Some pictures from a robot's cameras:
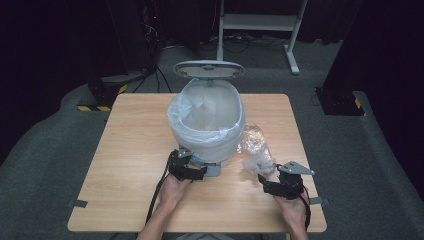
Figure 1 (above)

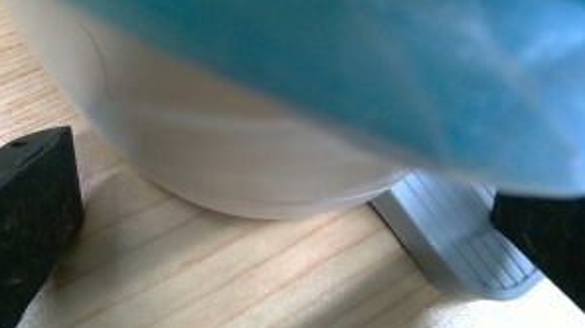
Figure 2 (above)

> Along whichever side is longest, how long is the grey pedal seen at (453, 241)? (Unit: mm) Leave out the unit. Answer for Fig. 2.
30
